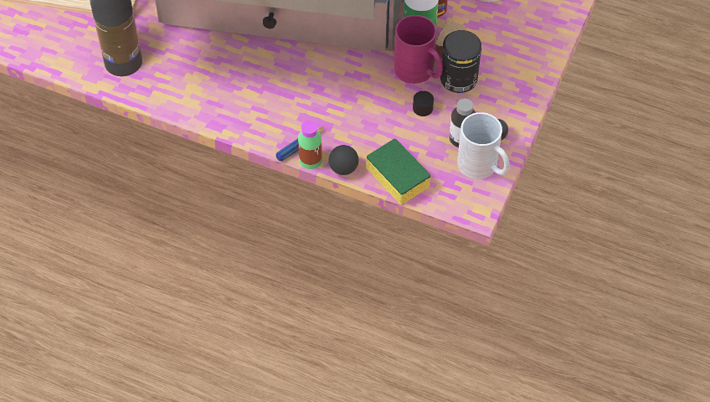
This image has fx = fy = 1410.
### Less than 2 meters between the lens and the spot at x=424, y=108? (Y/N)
N

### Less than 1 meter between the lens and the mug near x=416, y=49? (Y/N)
N

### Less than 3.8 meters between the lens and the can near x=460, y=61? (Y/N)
Y

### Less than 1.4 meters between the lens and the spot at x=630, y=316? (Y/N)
N

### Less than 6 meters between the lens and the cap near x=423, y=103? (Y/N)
Y

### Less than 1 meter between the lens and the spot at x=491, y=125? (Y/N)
N

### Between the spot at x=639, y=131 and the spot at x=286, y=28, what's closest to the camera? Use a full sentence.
Weighing the spot at x=639, y=131 against the spot at x=286, y=28 for camera distance, the nearer is the spot at x=286, y=28.

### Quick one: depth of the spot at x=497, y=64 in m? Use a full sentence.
Relative to the camera, the spot at x=497, y=64 sits at a depth of 2.81 meters.

